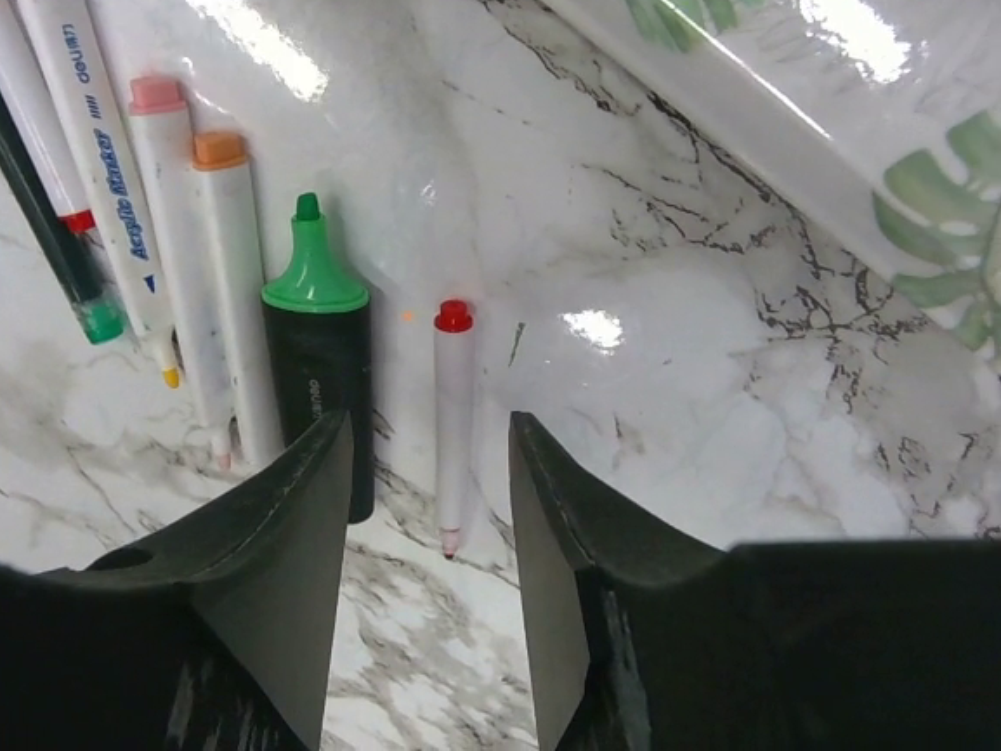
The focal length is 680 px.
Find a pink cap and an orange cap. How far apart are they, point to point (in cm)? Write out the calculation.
Pink cap: at (158, 92), depth ≈ 15.4 cm
Orange cap: at (219, 151), depth ≈ 15.7 cm
Difference in the image plane ≈ 1.8 cm
Depth difference = 15.7 − 15.4 = 0.3 cm
Distance = √(difference in the image plane² + depth difference²) = √(1.8² + 0.3²) = 1.8 cm
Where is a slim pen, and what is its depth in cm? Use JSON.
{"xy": [61, 240], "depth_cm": 17.6}
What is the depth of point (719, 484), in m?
0.189
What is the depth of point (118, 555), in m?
0.077
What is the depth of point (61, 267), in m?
0.178
